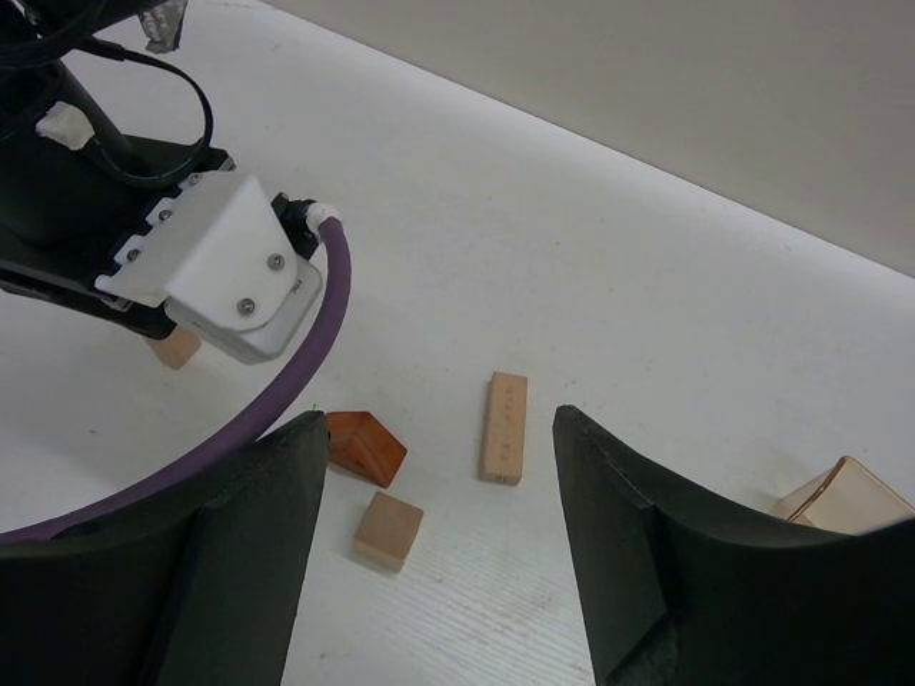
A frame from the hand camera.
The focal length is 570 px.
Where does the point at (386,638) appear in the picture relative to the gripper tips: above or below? below
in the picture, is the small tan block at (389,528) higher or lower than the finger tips lower
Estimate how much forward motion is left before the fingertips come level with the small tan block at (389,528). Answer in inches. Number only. 1.6
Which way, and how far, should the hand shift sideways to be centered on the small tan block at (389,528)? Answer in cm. 3.3 to the left
